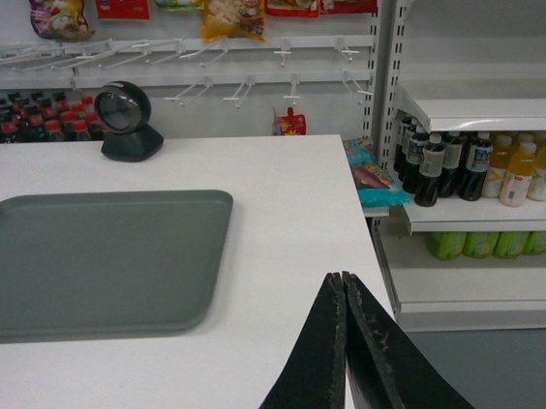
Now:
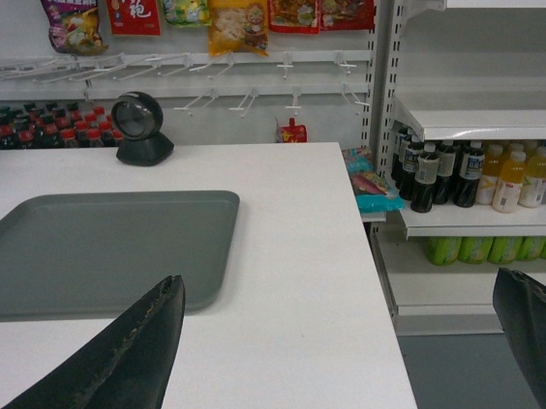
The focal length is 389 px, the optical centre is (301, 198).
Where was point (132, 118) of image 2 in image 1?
[117, 110]
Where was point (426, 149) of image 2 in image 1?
[431, 140]
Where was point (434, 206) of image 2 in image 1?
[439, 199]
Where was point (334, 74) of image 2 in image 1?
[335, 61]
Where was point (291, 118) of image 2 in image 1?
[290, 107]
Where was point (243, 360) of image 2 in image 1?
[235, 390]
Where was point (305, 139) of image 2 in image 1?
[304, 130]
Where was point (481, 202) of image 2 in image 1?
[488, 195]
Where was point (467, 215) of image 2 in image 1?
[472, 208]
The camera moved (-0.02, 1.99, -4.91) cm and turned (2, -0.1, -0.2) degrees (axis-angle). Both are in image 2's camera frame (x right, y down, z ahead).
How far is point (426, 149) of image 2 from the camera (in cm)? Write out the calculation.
Same point in image 1: (431, 140)
Lens distortion: small
With the camera's turn undone = (431, 140) rotated by (-2, 0.1, 0.2) degrees = (431, 154)
Parallax in x = 431 - 426 = 5 px, too small to triangulate
Depth by eye ≈ 108.6 cm
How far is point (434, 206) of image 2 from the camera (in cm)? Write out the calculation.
Same point in image 1: (439, 199)
Lens distortion: small
With the camera's turn undone = (439, 199) rotated by (-2, 0.1, 0.2) degrees = (440, 213)
Parallax in y = 213 - 206 = 7 px, too small to triangulate
Depth by eye ≈ 118.2 cm
